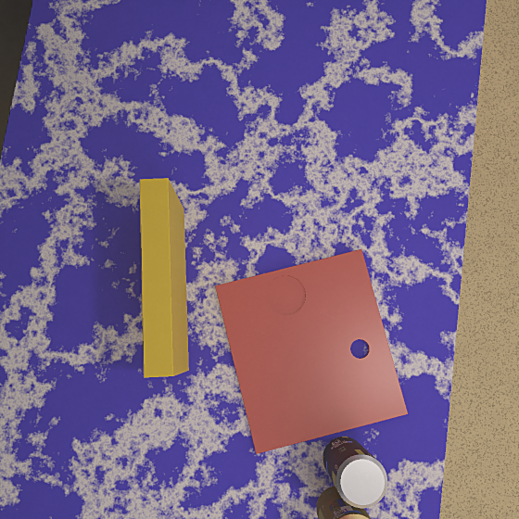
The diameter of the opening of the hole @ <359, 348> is 0.024 m.
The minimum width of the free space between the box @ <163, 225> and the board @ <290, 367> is 0.037 m.
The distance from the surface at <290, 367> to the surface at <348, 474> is 0.170 m.
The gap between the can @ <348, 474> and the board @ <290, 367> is 0.006 m.
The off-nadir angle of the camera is 8°.
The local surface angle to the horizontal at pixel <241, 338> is 0°.
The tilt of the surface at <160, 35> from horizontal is 0°.
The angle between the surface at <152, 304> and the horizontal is 0°.
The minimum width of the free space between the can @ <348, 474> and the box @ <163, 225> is 0.195 m.
